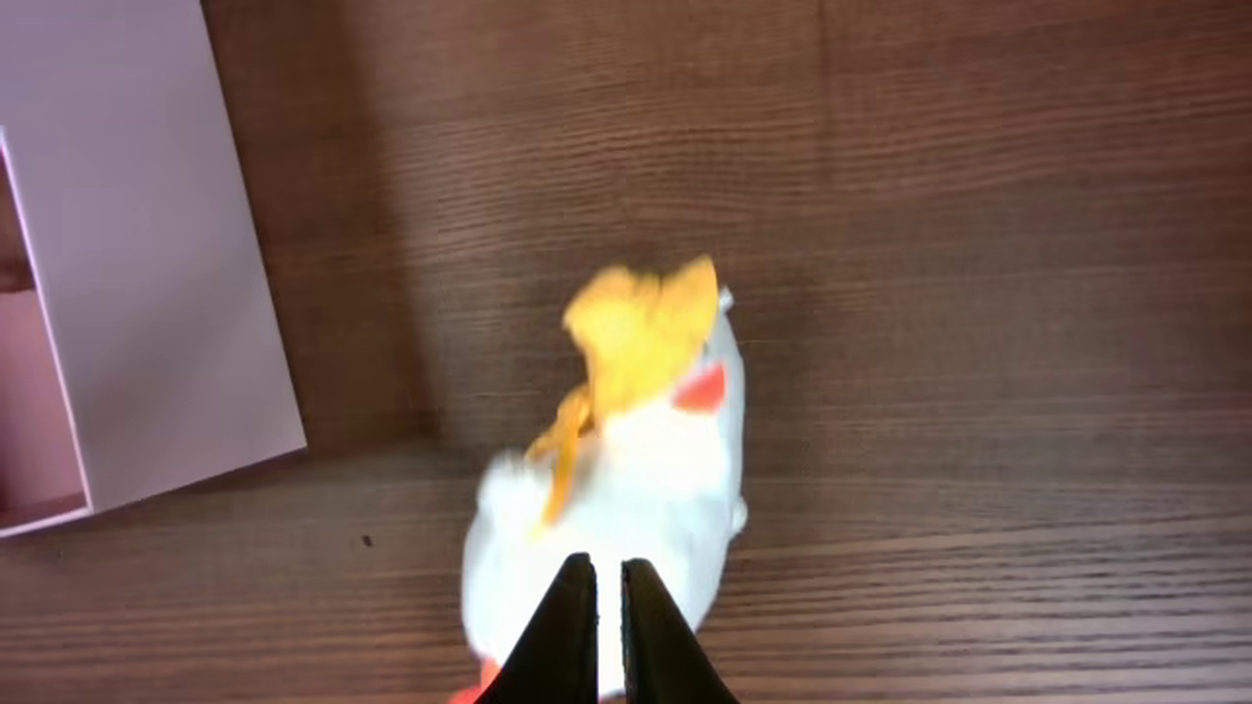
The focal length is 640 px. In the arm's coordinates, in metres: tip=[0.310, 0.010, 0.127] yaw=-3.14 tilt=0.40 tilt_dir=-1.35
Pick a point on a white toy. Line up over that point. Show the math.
White toy: pixel (619, 491)
Where the gripper would land: (644, 476)
Error right in the image: about -0.006 m
Error up in the image: about -0.003 m
Image right, in the arm's axes = (cos(yaw), sin(yaw)) = (cos(-3.14), sin(-3.14)) = (-1.000, -0.002)
Image up, in the arm's axes = (-sin(yaw), cos(yaw)) = (0.002, -1.000)
Move = error right * image right + error up * image up = -0.006 * (-1.000, -0.002) + (-0.003) * (0.002, -1.000) = (0.006, 0.003) m
Target = tip + move = (0.310, 0.010) + (0.006, 0.003) = (0.316, 0.013) m
Length of the move = sqrt(0.006^2 + 0.003^2) = 0.007 m
Lined up already (within 0.02 m)? 0.007 < 0.02, so yes
